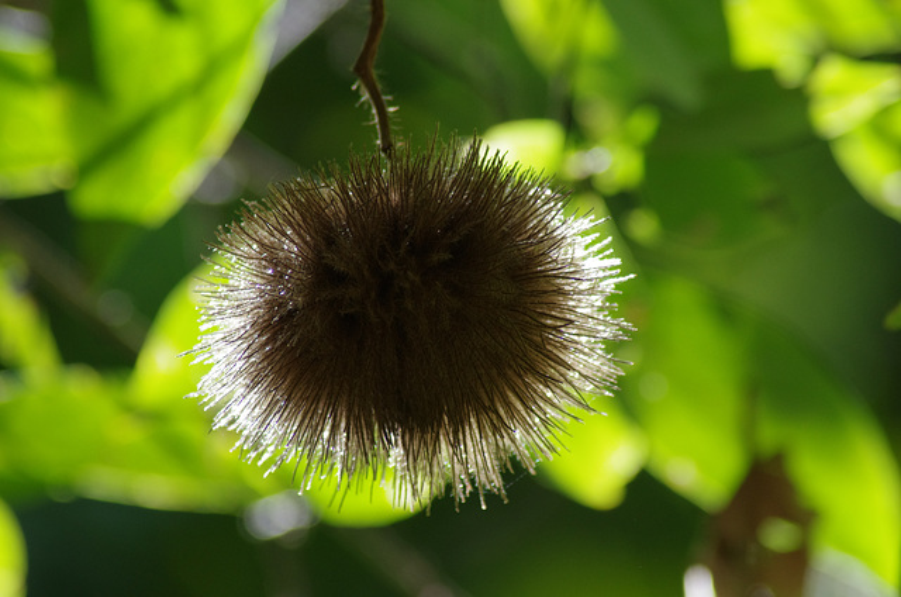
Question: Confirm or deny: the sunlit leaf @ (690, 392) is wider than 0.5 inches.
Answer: Yes.

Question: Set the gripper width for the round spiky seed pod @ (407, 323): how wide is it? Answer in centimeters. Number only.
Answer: 6.5

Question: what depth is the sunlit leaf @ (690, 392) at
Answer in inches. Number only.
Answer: 13.0

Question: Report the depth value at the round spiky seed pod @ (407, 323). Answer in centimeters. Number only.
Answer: 22.5

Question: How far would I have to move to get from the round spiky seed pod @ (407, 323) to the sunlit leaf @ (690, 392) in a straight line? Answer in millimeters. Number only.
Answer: 122

